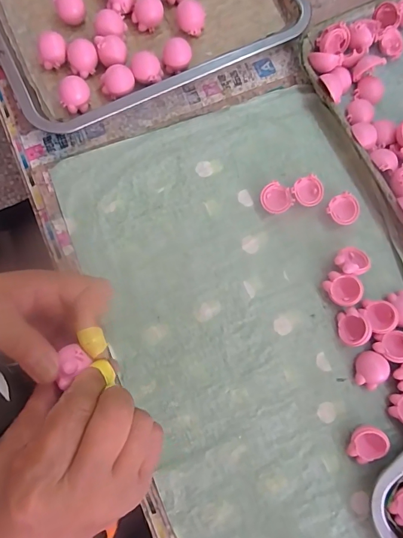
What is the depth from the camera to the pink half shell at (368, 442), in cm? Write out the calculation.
Edge pixels: (347, 445), (390, 445)
Actual size parallel to the image plane ≈ 3.6 cm
Size in the image = 390 - 347 = 43 px
Focal length ≈ 370 px
Distance = focal length · actual size / size in the image = 370 · 3.6 / 43 = 31.0 cm
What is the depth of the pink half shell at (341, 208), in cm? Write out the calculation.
Edge pixels: (326, 209), (360, 209)
Actual size parallel to the image plane ≈ 3.3 cm
Size in the image = 360 - 326 = 34 px
Distance = focal length · actual size / size in the image = 370 · 3.3 / 34 = 35.9 cm
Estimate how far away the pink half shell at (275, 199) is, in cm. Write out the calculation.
Edge pixels: (259, 200), (294, 200)
Actual size parallel to the image plane ≈ 3.4 cm
Size in the image = 294 - 259 = 35 px
Distance = focal length · actual size / size in the image = 370 · 3.4 / 35 = 35.9 cm
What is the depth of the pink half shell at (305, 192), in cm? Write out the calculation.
Edge pixels: (310, 173), (310, 207)
Actual size parallel to the image plane ≈ 3.2 cm
Size in the image = 207 - 173 = 34 px
Distance = focal length · actual size / size in the image = 370 · 3.2 / 34 = 34.8 cm
